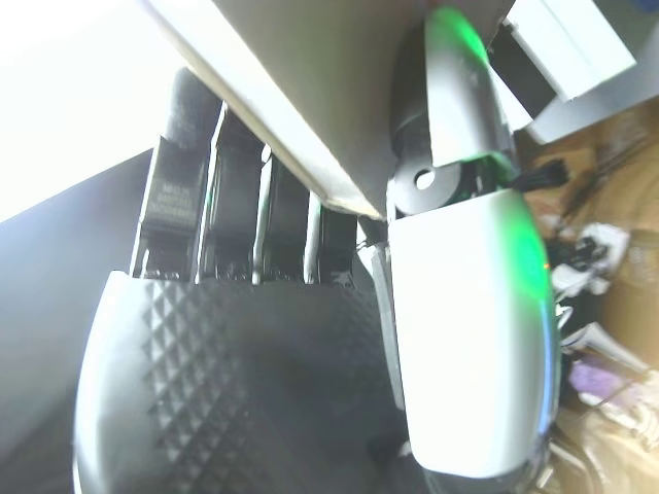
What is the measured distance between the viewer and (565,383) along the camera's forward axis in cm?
93.8

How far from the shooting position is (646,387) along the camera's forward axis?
75.7 cm

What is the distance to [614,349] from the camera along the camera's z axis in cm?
76.4

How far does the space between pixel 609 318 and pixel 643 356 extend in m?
0.108

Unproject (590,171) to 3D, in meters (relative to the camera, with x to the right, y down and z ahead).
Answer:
(0.696, -0.253, 0.842)

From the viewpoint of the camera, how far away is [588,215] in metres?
0.754

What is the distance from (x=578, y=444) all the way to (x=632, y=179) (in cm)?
77.5

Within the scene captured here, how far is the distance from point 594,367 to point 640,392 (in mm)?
110

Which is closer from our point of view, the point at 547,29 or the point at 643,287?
the point at 547,29

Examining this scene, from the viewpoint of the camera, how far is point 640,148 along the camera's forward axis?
74.9 cm

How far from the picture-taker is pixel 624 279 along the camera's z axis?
2.347 ft

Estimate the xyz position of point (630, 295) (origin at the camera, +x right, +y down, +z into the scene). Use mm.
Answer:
(694, 70, 719)

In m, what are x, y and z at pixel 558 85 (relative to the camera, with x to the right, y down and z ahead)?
(0.217, -0.172, 0.298)

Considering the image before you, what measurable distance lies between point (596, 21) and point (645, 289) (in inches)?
26.91

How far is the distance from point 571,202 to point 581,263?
7.01 inches

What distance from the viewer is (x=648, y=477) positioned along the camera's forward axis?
2.581ft

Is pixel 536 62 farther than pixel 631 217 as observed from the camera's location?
No

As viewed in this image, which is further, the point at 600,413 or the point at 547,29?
the point at 600,413

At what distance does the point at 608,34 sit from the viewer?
0.240 metres

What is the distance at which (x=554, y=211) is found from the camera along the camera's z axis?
0.902 metres

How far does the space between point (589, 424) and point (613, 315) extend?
37.0 centimetres
